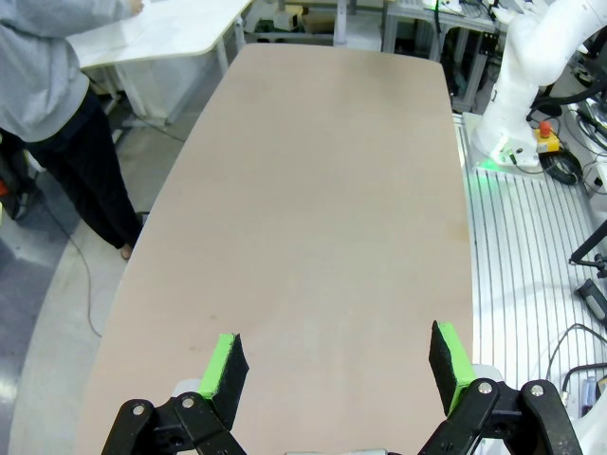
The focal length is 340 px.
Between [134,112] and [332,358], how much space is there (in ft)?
7.72

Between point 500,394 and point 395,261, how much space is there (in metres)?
0.48

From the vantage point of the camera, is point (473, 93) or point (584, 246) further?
point (473, 93)

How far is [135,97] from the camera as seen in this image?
78.53 inches

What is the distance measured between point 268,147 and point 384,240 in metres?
0.32

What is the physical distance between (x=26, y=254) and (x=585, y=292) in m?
2.59

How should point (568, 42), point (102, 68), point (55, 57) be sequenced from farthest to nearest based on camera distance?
point (102, 68) → point (55, 57) → point (568, 42)

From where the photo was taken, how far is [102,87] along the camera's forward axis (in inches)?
91.65

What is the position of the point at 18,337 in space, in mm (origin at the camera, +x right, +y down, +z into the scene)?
(-1560, 566, 1350)

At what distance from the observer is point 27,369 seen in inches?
49.88

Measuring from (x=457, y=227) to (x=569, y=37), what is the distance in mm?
492

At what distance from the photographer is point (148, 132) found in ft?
6.98

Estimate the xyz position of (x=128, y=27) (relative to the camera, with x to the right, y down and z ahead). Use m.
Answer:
(-0.714, -0.844, 1.092)

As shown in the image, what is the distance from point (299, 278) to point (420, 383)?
0.823ft

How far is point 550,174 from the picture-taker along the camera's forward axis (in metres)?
0.84

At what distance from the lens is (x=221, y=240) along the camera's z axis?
1.942 ft

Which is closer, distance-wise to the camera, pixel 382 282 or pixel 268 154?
pixel 382 282

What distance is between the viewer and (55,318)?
1424mm

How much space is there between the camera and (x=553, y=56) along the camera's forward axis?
50.7cm

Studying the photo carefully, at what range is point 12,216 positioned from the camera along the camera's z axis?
5.687 feet

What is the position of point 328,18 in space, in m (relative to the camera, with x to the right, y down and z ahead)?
(0.163, -1.438, 1.980)

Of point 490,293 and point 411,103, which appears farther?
point 411,103

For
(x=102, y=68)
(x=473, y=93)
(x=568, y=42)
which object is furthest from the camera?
(x=102, y=68)
